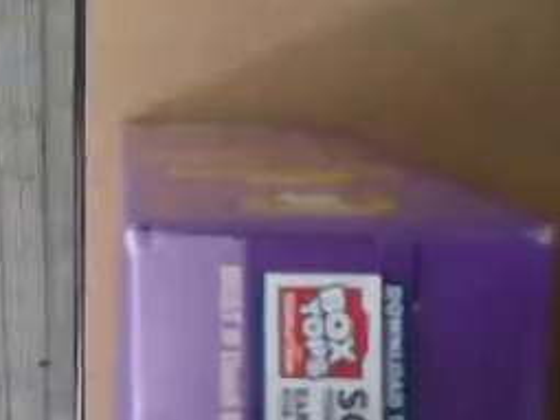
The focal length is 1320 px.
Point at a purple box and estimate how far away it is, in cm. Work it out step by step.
Location: (337, 335)
Opposite edges: (125, 350), (546, 361)
Apparent size = √((546 - 125)² + (361 - 350)²) = 421 px
Physical size ≈ 4.5 cm
Distance = focal length · physical size / apparent size = 1320 · 4.5 / 421 = 14.1 cm
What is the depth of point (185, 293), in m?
0.141
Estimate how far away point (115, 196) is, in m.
0.338
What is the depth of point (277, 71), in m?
0.340
